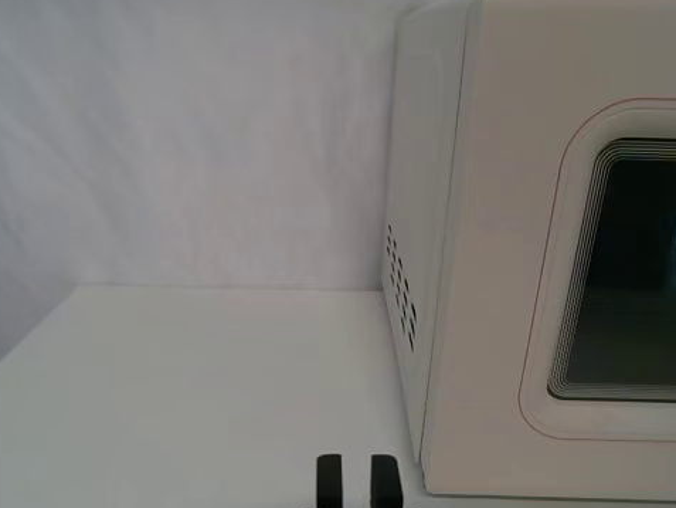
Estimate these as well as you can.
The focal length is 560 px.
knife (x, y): Knife not visible
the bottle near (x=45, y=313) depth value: Not visible
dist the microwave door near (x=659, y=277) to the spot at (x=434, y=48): 6.0 inches
